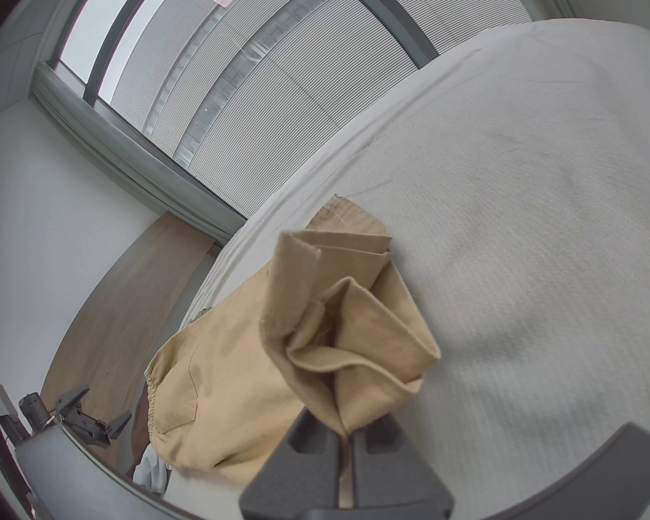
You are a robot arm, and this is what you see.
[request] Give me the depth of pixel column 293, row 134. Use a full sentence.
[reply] The z-distance from the camera to pixel column 293, row 134 is 38.4 in.
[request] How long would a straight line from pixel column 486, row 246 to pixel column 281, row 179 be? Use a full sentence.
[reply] The Euclidean distance from pixel column 486, row 246 to pixel column 281, row 179 measures 46.5 in.
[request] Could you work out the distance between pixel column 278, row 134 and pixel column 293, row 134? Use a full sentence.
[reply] Between pixel column 278, row 134 and pixel column 293, row 134, the distance is 3.1 in.
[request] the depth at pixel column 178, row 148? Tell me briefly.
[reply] The camera depth at pixel column 178, row 148 is 40.8 in.
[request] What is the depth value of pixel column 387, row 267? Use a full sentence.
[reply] Pixel column 387, row 267 lies at roughly 4.1 in from the camera.
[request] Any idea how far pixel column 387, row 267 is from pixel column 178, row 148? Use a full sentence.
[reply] From pixel column 387, row 267 to pixel column 178, row 148 it is 58.7 in.
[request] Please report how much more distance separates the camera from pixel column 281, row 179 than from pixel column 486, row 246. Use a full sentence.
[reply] Taking pixel column 486, row 246 as the reference, pixel column 281, row 179 is farther away by 41.0 in.
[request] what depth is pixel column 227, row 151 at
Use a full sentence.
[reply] The distance from the camera to pixel column 227, row 151 is 41.3 in.
